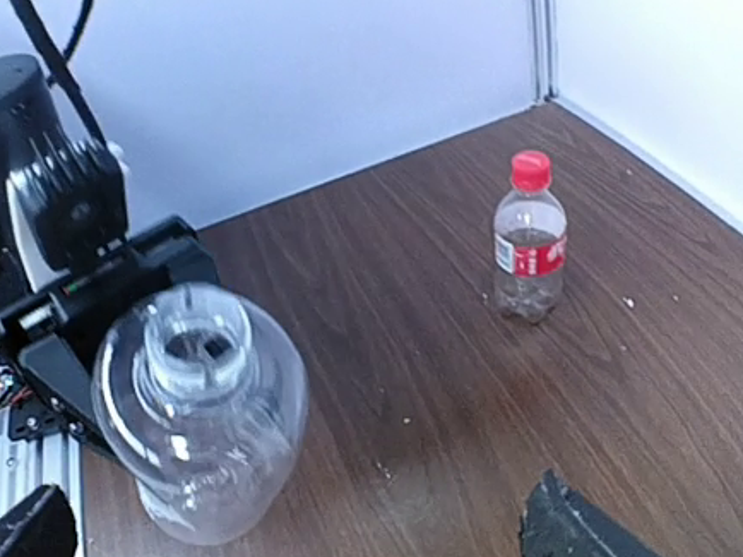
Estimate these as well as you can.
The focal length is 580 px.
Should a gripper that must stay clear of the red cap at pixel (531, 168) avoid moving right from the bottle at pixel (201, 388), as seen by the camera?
yes

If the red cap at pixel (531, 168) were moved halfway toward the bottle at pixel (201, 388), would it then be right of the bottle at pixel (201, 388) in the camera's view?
yes

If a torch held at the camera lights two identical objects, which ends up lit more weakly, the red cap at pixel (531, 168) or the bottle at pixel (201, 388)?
the red cap

